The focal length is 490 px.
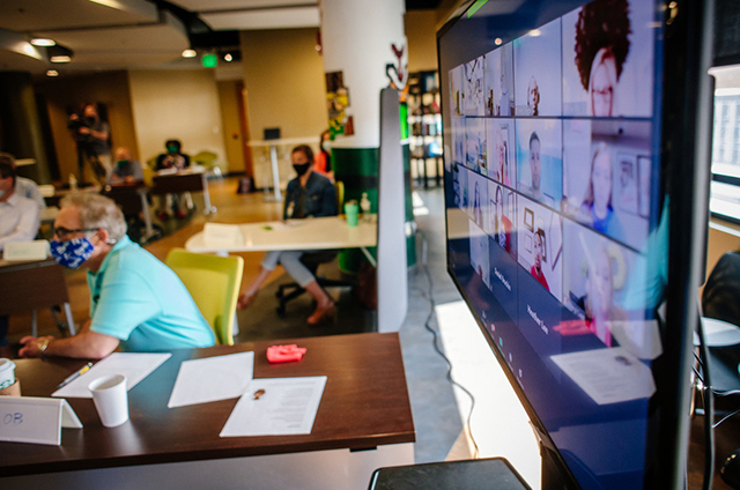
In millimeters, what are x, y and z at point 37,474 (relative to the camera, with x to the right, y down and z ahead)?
(-822, 568, 1224)

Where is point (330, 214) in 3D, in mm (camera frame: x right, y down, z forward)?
(-347, -266, 4301)

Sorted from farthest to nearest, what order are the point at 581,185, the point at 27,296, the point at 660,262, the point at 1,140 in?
the point at 1,140 > the point at 27,296 > the point at 581,185 > the point at 660,262

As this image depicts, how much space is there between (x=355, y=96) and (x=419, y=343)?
92.1 inches

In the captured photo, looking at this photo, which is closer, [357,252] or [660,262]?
[660,262]

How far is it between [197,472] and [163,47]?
10.9m

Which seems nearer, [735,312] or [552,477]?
[552,477]

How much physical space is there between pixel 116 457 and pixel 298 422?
1.42 ft

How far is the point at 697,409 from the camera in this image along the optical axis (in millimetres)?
2365

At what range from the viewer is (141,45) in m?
9.90

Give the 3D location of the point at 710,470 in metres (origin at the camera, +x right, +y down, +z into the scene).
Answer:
(0.43, 0.29, 0.63)

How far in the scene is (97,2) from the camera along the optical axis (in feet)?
20.9

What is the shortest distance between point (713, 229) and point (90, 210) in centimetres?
318

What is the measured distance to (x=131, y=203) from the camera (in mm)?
7129

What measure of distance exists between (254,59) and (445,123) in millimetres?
9911

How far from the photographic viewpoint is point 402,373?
4.84ft

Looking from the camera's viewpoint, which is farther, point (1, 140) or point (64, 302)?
point (1, 140)

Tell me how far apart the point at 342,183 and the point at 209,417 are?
11.8ft

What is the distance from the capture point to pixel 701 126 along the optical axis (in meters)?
0.36

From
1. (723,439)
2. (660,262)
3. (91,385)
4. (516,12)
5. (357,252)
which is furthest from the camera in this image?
(357,252)

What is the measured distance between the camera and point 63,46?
9320 mm

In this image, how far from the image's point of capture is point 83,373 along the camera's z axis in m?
1.57

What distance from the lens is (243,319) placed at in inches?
160
